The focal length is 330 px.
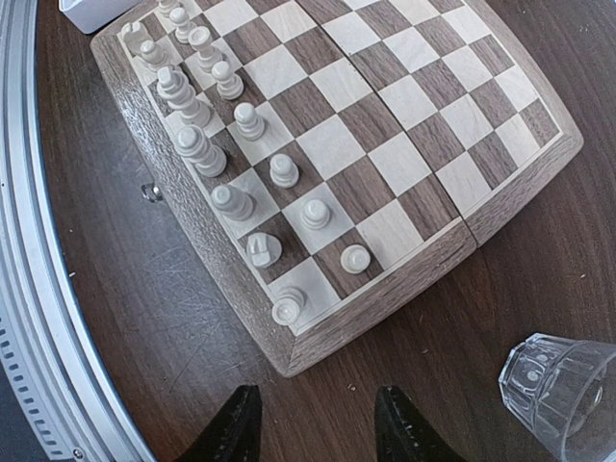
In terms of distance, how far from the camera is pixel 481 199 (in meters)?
0.186

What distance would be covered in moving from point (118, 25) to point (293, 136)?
17.2 centimetres

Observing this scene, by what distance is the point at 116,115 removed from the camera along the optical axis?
0.679 feet

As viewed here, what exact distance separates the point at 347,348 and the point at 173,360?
0.393 feet

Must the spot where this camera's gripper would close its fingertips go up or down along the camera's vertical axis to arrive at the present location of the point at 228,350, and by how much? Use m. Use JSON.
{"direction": "down", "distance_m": 0.026}

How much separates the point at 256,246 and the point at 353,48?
0.141 metres

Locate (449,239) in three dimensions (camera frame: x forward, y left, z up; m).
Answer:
(0.184, -0.081, -0.006)

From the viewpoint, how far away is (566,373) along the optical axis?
143mm

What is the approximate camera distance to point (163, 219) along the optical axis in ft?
0.671

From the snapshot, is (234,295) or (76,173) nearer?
(234,295)

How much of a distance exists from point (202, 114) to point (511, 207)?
0.659 feet

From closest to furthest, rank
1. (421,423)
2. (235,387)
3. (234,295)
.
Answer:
(421,423) → (234,295) → (235,387)

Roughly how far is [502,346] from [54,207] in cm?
36.3

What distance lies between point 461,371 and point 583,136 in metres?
0.235

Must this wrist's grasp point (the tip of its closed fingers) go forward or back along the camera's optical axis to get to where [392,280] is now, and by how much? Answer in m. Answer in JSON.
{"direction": "forward", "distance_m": 0.089}

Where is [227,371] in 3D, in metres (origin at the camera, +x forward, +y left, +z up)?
(0.201, 0.057, -0.095)

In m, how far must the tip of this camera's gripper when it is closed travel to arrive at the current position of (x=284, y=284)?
0.093

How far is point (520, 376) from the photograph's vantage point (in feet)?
0.595

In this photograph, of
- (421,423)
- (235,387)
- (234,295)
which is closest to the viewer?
(421,423)

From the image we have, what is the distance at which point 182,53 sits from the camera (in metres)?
0.186

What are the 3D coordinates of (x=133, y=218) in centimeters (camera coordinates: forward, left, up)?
(20.4, 12.5, 0.7)

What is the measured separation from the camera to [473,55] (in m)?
0.193

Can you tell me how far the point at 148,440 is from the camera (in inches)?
7.68

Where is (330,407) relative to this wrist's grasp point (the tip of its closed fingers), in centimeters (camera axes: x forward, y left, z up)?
(11.0, -1.0, -6.8)

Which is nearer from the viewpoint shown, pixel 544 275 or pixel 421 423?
pixel 421 423

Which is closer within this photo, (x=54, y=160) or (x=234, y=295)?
(x=234, y=295)

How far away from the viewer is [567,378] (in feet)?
0.458
